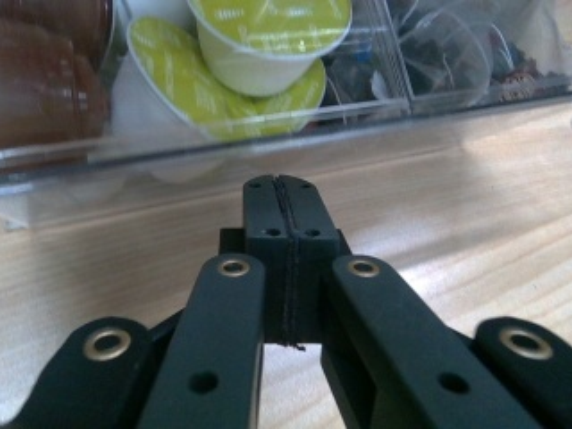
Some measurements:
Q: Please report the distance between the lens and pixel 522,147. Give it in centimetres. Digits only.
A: 26.9
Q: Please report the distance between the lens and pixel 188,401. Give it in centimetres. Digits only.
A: 4.8
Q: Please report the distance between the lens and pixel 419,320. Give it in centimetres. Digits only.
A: 6.5
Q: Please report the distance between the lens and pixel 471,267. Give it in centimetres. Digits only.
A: 20.0
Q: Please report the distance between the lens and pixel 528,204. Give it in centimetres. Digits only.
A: 23.8
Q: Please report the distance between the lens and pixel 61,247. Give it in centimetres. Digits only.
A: 15.2
